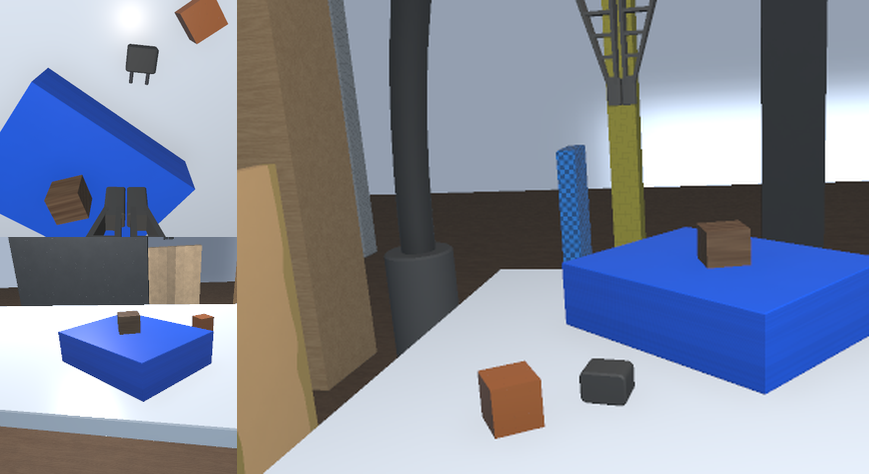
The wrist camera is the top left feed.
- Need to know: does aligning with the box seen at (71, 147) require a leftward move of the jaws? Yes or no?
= yes
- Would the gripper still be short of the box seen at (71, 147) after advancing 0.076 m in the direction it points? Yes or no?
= yes
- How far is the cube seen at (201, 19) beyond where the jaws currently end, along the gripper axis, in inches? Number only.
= 6.8
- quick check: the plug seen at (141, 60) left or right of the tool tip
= right
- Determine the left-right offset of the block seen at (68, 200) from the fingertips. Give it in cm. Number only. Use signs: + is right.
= -6.2
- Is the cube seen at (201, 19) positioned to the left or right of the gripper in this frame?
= right
